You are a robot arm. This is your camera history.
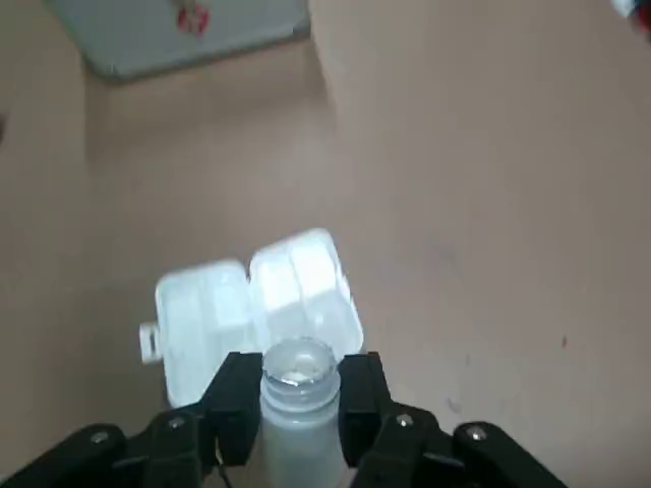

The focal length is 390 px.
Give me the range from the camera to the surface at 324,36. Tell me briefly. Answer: 45.7 centimeters or so.
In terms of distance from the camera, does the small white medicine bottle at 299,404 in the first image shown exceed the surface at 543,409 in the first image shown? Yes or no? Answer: no
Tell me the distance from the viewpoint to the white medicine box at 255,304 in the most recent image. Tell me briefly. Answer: Looks like 32.6 centimeters.
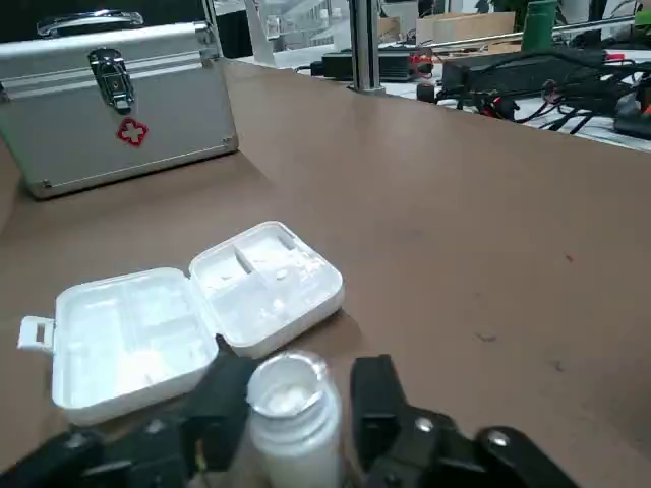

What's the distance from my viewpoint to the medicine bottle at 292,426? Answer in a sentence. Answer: It's about 12.3 centimeters away.
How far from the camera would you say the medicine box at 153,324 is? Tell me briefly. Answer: Around 22.9 centimeters.
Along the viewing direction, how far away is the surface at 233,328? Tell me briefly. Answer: 21.8 centimeters.
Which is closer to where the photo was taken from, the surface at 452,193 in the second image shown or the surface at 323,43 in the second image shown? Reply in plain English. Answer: Looks like the surface at 452,193 in the second image shown.
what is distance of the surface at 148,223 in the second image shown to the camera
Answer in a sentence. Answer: That's 37.9 centimeters.
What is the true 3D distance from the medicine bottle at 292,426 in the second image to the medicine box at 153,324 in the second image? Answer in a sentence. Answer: It's about 14.0 centimeters.
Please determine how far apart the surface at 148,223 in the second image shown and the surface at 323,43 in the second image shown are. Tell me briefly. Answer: About 125.1 centimeters apart.
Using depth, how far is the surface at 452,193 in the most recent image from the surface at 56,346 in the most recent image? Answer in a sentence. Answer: My estimate is 32.5 centimeters.
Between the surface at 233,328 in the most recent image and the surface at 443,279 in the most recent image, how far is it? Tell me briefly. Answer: Somewhere around 13.9 centimeters.
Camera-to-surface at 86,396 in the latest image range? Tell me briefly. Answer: Looks like 17.9 centimeters.
